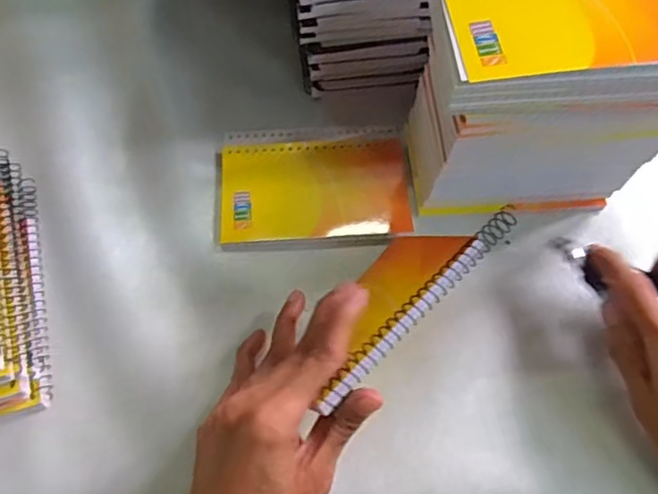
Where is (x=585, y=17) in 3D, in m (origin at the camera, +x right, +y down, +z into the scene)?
(0.133, -0.119, 0.308)

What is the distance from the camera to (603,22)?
0.31m

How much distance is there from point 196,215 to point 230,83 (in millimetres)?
128

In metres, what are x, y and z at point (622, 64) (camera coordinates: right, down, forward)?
(0.145, -0.090, 0.294)

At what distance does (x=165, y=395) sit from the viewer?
0.36m

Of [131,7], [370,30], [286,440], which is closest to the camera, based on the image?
[286,440]

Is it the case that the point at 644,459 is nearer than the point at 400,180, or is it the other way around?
the point at 644,459

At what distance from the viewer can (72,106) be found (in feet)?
1.48

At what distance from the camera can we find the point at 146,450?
34.4cm

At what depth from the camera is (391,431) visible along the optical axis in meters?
0.35

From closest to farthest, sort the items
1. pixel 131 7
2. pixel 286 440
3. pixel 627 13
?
1. pixel 286 440
2. pixel 627 13
3. pixel 131 7

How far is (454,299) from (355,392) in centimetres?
11.9

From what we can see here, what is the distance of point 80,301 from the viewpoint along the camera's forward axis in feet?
1.26

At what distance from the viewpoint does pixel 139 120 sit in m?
0.45

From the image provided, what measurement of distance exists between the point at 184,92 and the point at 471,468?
0.34 m

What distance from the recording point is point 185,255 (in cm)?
39.9

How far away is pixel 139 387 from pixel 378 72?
26.9 cm

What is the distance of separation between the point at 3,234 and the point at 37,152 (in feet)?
0.30

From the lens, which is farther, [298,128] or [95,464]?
[298,128]

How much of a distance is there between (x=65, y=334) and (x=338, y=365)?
18.6 cm

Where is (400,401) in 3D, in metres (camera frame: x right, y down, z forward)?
(0.042, 0.090, 0.352)

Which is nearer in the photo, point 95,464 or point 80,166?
point 95,464

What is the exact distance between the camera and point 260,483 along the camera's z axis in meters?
0.27
